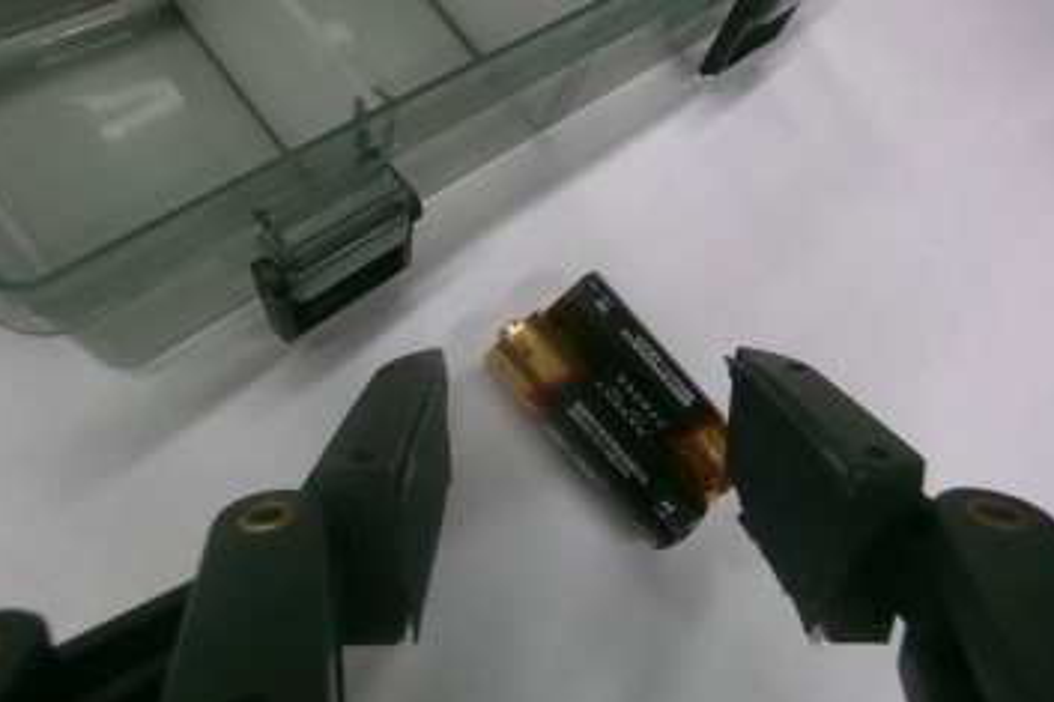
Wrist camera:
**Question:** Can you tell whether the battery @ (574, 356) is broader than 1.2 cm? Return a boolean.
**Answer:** True

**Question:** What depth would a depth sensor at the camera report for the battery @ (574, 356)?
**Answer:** 12.1 cm.

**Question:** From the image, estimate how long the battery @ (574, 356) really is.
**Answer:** 4.8 cm.

